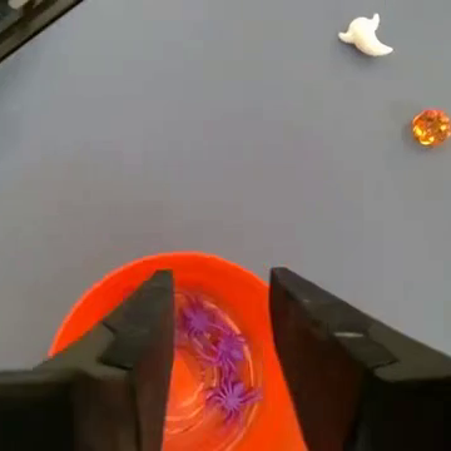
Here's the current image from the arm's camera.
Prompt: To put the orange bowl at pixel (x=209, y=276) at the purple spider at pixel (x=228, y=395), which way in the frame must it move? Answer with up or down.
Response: Down

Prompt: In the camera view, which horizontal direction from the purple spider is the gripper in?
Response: Left

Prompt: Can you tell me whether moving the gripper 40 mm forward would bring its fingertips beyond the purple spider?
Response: No

